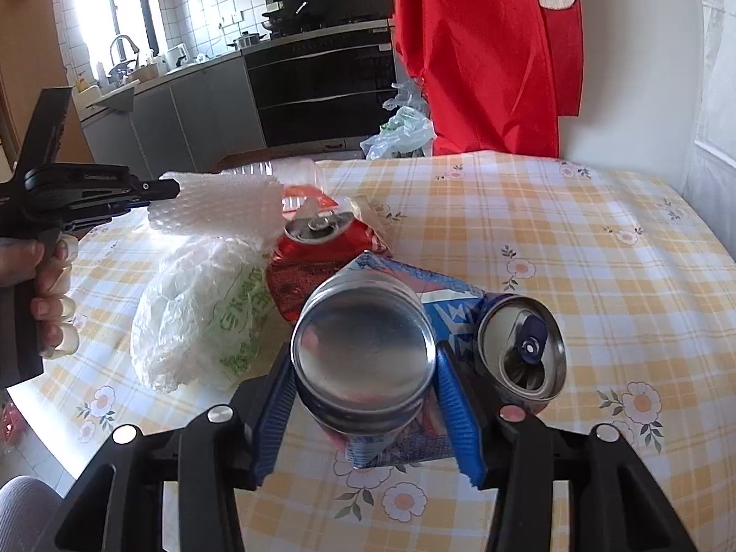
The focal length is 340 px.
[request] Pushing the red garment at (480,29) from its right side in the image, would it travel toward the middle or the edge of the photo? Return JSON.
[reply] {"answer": "the middle"}
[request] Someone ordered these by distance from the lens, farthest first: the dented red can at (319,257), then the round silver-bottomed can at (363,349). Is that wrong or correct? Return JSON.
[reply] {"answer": "correct"}
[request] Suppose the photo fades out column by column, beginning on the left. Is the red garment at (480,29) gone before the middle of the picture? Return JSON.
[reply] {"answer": "no"}
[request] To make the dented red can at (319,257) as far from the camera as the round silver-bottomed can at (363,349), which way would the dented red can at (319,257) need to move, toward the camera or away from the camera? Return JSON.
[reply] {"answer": "toward the camera"}
